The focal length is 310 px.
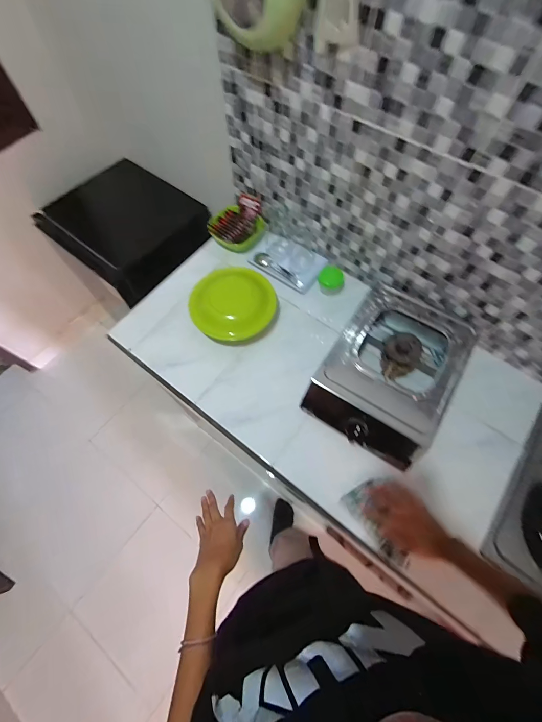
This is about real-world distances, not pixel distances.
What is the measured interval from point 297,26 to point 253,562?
1687mm

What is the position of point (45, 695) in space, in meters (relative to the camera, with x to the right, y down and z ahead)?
(-0.809, 1.199, 1.107)

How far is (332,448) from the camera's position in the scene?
0.748 metres

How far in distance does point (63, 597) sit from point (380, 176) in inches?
74.36

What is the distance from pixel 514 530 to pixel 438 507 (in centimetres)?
15.0

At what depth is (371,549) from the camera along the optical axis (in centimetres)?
64.2

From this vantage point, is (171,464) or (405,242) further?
(171,464)

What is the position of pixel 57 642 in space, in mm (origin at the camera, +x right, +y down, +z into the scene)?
(-835, 1101, 1206)

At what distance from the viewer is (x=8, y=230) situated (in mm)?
1299

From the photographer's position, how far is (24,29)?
0.970 m

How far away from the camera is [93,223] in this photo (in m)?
1.443

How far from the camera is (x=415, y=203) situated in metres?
0.659

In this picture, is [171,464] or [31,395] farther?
[31,395]

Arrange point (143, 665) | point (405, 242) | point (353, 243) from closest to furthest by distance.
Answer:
point (405, 242) < point (353, 243) < point (143, 665)

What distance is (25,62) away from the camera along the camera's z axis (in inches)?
40.24

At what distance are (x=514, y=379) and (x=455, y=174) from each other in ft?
1.745

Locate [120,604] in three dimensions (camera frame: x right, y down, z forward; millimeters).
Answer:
(-625, 1014, 1282)

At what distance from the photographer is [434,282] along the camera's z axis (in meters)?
0.772

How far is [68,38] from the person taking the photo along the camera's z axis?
102.4 centimetres

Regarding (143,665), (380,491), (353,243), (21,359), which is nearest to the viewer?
(380,491)

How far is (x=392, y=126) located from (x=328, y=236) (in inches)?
12.90

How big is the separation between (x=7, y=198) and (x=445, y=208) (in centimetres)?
156.2

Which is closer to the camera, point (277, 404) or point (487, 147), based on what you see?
point (487, 147)
